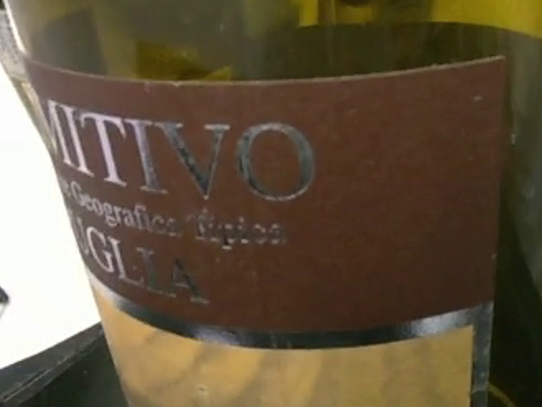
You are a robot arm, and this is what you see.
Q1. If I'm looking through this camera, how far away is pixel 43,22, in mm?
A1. 72 mm.

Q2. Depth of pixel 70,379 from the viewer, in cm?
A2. 11.1 cm, roughly.

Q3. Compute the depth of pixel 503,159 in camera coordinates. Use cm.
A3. It's about 6.7 cm away.

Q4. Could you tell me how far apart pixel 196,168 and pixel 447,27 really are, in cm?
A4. It's about 2.8 cm.

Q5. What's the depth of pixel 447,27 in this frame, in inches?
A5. 2.4 in, roughly.

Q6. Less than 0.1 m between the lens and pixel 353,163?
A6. Yep

